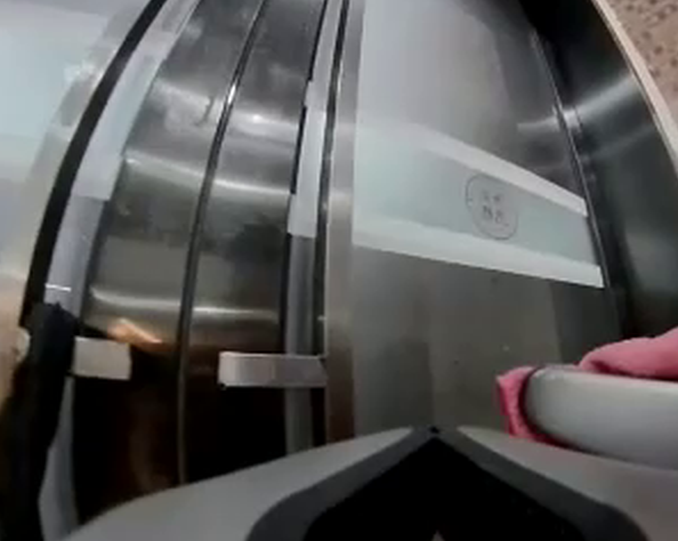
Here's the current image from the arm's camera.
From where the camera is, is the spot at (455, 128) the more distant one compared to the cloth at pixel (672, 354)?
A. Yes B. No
A. Yes
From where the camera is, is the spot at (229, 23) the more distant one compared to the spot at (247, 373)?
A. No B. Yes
B. Yes
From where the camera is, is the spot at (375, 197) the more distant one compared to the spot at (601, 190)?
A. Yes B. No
B. No
